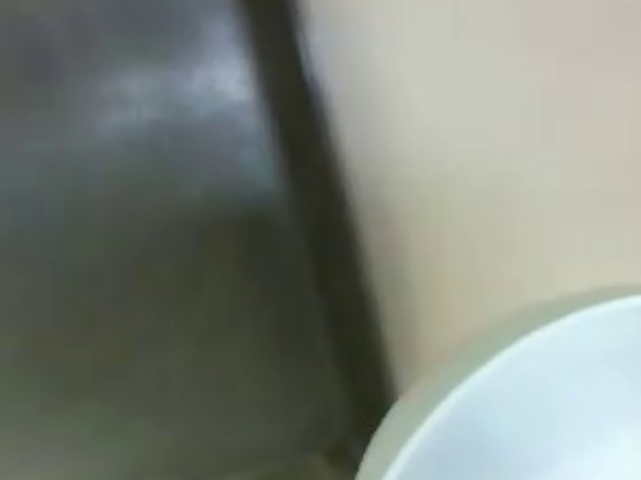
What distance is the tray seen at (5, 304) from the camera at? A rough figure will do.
Roughly 27 centimeters.

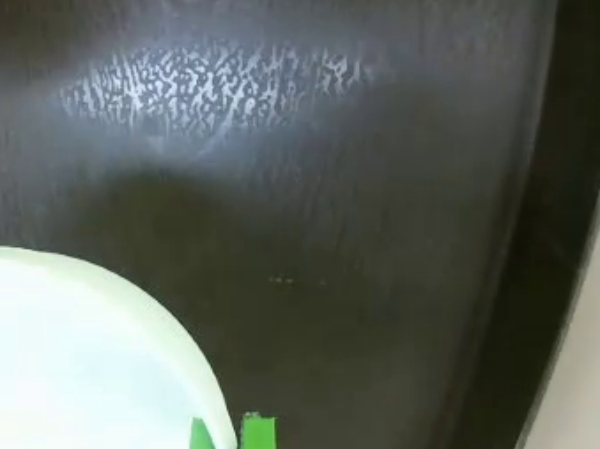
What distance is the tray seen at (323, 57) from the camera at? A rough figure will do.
Roughly 20 centimeters.

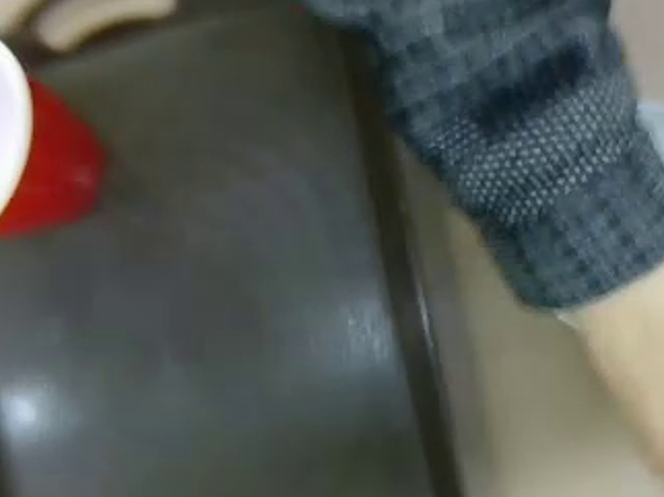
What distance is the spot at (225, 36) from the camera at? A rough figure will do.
Roughly 37 centimeters.

